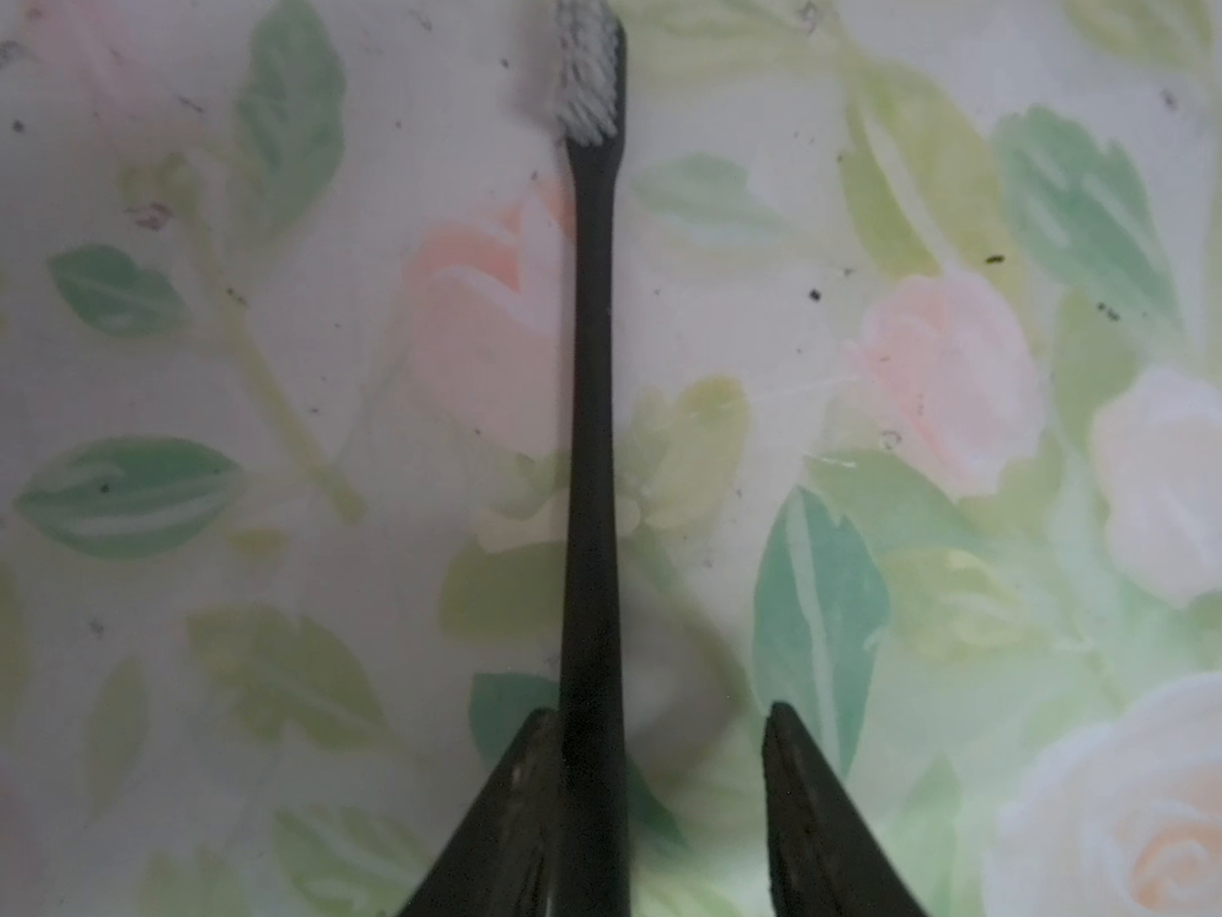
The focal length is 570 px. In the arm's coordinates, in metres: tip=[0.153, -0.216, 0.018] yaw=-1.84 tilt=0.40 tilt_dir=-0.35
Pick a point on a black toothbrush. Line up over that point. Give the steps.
Black toothbrush: pixel (593, 372)
Where the gripper would land: (665, 709)
Gap right in the image ≈ -0.013 m
Gap up in the image ≈ 0.058 m
Image right, in the arm's axes = (cos(yaw), sin(yaw)) = (cos(-1.84), sin(-1.84)) = (-0.266, -0.964)
Image up, in the arm's axes = (-sin(yaw), cos(yaw)) = (0.964, -0.266)
Move = gap right · image right + gap up · image up = -0.013 · (-0.266, -0.964) + 0.058 · (0.964, -0.266) = (0.059, -0.003) m
New position = tip + move = (0.153, -0.216) + (0.059, -0.003) = (0.212, -0.219) m
Length of the move = √(0.059² + (-0.003)²) = 0.059 m
Already lined up (within 0.02 m)? 0.059 ≥ 0.02, so no
